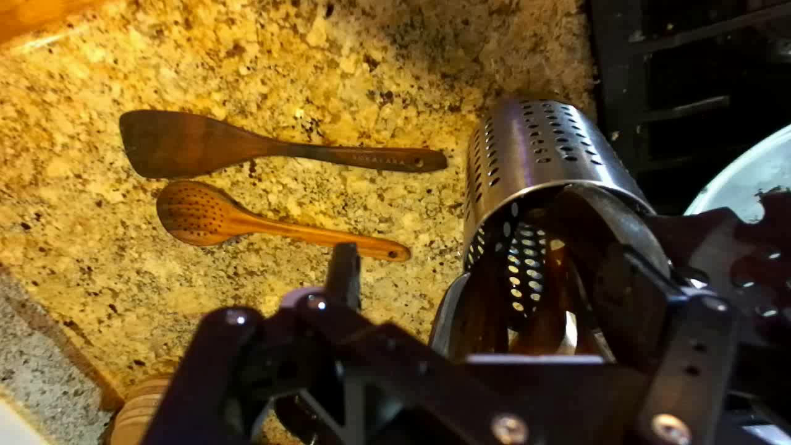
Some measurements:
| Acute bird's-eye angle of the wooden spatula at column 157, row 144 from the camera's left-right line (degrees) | 3 |
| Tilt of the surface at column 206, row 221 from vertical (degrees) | 89 |
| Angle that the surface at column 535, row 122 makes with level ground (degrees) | 89 |
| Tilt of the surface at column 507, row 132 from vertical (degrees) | 1 |
